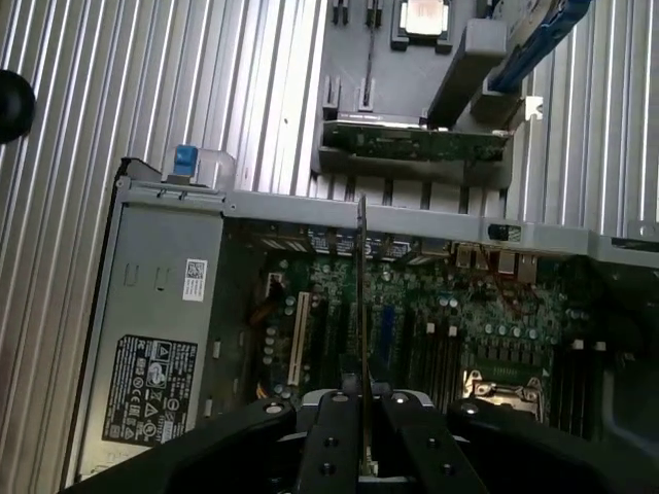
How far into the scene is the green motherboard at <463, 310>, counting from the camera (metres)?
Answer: 0.388 metres.
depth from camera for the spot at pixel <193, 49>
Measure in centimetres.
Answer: 44.2 centimetres.
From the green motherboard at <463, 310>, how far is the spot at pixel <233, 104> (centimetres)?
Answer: 31.9 centimetres.
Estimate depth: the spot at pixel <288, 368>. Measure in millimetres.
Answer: 383 millimetres.
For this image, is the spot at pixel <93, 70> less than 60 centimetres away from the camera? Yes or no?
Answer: Yes.
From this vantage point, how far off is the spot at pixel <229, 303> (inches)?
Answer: 11.3 inches.
